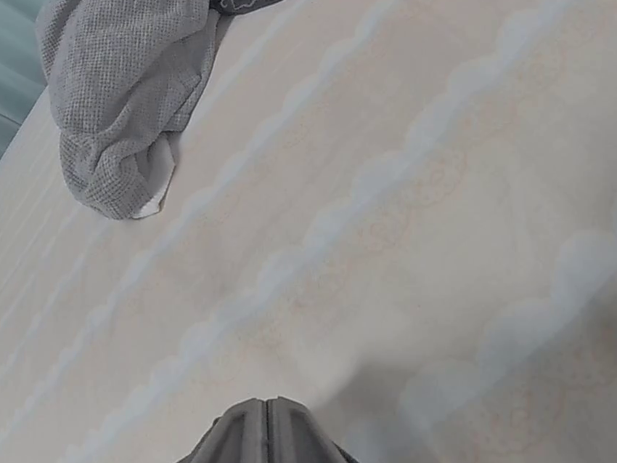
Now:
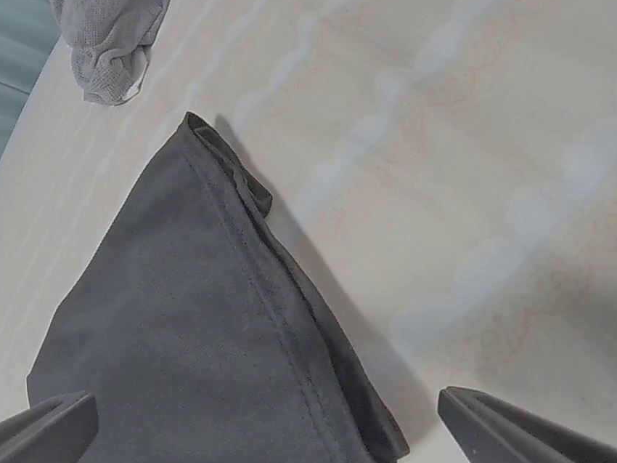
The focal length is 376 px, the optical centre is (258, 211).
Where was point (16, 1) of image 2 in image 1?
[17, 21]
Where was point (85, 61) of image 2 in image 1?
[79, 155]
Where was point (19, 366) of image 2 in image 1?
out of view
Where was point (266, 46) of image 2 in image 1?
[464, 260]
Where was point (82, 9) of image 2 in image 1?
[81, 68]
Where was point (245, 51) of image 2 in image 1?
[405, 246]
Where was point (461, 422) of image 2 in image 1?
on the gripper
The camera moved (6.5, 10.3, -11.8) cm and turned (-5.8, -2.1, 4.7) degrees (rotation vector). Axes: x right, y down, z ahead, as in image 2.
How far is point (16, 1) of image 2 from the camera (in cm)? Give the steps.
Same point in image 1: (17, 21)
Lens distortion: too large to triangulate
Estimated depth ≈ 120.9 cm
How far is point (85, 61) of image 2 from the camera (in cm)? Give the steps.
Same point in image 1: (79, 155)
Lens distortion: too large to triangulate
Estimated depth ≈ 35.8 cm
